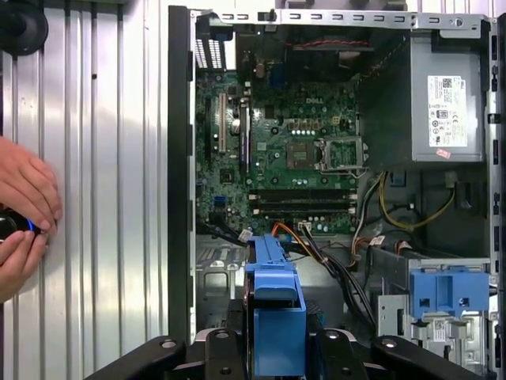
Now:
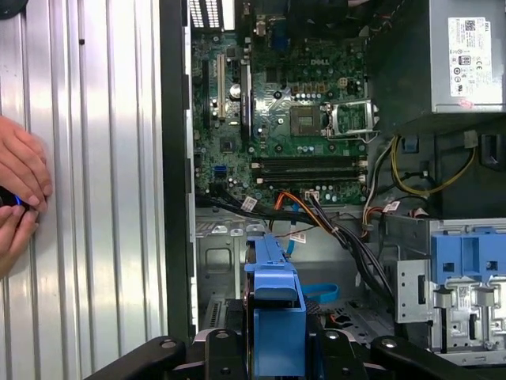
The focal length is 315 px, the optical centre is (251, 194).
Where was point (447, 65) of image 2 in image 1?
[426, 118]
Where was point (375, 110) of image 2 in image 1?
[365, 148]
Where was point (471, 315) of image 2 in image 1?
[446, 346]
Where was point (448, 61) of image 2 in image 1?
[427, 114]
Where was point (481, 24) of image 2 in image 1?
[457, 82]
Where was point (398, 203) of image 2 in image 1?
[383, 237]
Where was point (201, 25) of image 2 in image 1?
[205, 66]
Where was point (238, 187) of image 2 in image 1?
[236, 216]
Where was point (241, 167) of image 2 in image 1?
[239, 197]
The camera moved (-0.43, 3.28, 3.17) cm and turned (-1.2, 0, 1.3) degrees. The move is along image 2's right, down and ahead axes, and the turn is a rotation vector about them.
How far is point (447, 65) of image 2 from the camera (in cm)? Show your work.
Same point in image 1: (426, 118)
Lens distortion: small
Corrected for the turn = (426, 118) rotated by (1.2, 0, -1.3) degrees = (425, 107)
Parallax in y = 107 - 65 = 42 px
Pixels from centre = 107 - 194 = -87 px
Depth = (focal length × move down - pixels from centre × move ahead) / parallax = (315 × 3.28 - (-87) × 3.17) / 42 = (1033.2 - (-275.79)) / 42 = 1308.99 / 42 = 31.2 cm
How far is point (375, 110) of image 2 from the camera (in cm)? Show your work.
Same point in image 1: (365, 148)
Lens distortion: small
Corrected for the turn = (365, 148) rotated by (1.2, 0, -1.3) degrees = (364, 139)
Parallax in y = 139 - 110 = 29 px
Pixels from centre = 139 - 194 = -55 px
Depth = (focal length × move down - pixels from centre × move ahead) / parallax = (315 × 3.28 - (-55) × 3.17) / 29 = (1033.2 - (-174.35)) / 29 = 1207.55 / 29 = 41.6 cm
